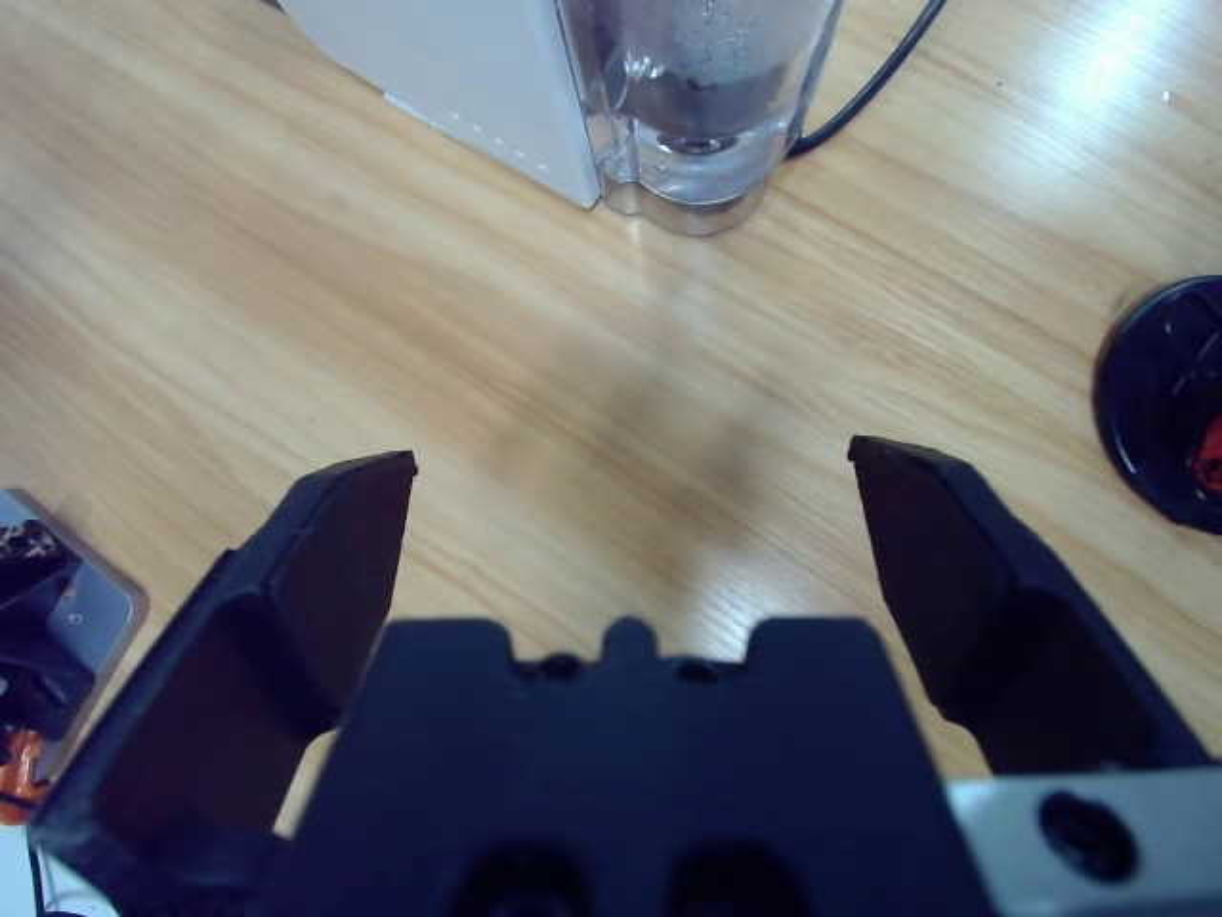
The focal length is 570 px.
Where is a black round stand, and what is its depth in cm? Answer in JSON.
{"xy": [1169, 402], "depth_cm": 22.9}
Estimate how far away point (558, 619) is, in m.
0.25
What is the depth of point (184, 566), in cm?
27.2
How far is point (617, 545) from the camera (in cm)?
25.5
